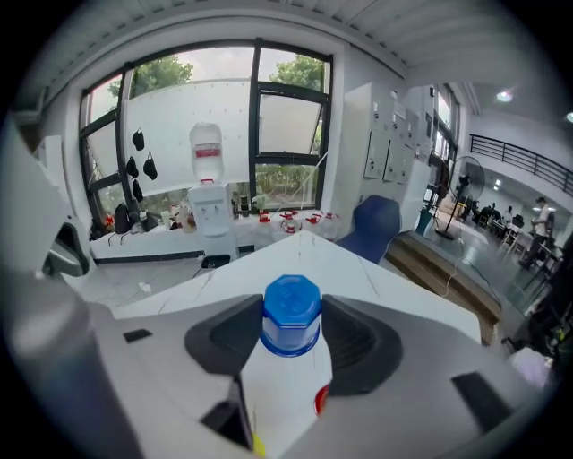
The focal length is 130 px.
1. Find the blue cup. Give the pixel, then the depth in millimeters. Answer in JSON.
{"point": [291, 314], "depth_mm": 91}
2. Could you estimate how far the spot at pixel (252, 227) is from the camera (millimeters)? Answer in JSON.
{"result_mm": 1488}
